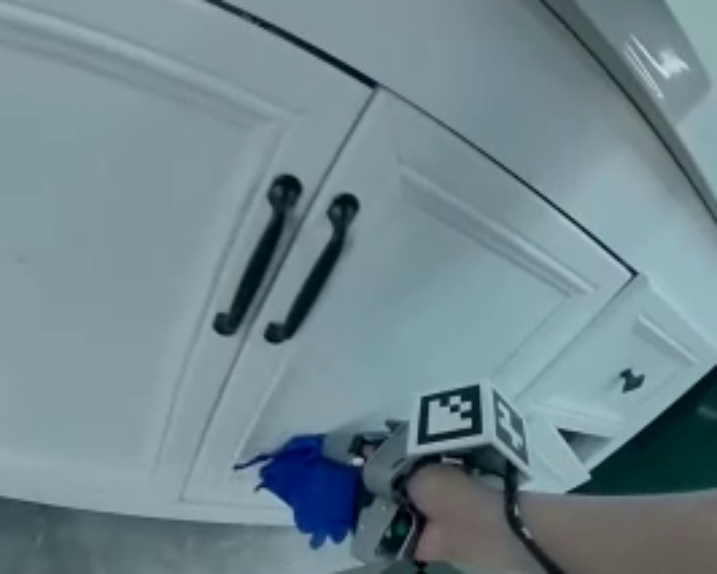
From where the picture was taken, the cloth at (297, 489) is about 37.3 centimeters away.
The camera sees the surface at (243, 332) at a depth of 30.7 centimeters.
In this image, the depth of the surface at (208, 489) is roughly 41.1 centimeters.
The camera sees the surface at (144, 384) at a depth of 31.5 centimeters.
